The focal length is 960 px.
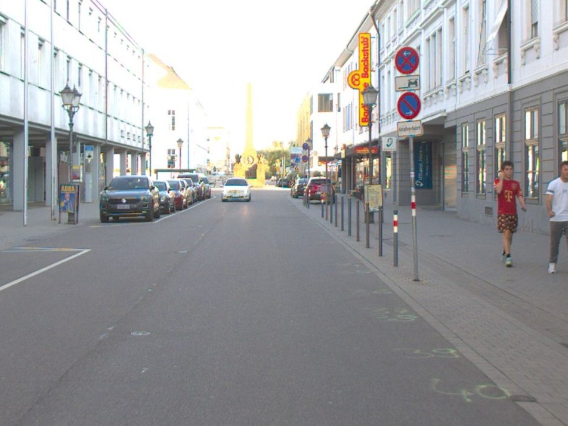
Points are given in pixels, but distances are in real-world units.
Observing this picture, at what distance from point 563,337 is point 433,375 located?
8.92 ft

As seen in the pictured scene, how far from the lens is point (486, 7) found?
100 ft

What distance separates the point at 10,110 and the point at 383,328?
31064 mm

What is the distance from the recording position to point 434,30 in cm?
4004

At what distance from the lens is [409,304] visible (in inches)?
470

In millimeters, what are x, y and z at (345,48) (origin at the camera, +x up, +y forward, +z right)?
(12415, 75851, 4841)

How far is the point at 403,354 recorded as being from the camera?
28.3 feet

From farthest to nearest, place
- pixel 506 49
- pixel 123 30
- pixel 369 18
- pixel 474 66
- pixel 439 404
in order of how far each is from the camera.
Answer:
pixel 123 30 > pixel 369 18 > pixel 474 66 > pixel 506 49 > pixel 439 404

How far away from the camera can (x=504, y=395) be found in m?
6.94

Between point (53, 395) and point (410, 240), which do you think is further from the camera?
point (410, 240)

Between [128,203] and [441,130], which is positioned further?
[441,130]

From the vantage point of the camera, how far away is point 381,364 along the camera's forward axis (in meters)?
8.18

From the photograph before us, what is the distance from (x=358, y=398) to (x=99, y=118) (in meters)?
54.2

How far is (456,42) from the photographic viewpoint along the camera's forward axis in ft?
117

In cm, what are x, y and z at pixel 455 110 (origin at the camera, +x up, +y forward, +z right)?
(364, 3562, 638)

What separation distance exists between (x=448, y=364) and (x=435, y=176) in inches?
1714

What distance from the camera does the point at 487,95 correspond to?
99.8 ft

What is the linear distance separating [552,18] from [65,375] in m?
19.2

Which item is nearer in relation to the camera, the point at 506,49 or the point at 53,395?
the point at 53,395

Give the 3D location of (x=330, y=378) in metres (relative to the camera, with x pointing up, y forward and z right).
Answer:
(-1.23, 7.54, 0.36)

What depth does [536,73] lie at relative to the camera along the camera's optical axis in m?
25.1

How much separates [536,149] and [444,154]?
22790 millimetres

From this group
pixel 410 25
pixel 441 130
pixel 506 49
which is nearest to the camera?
pixel 506 49
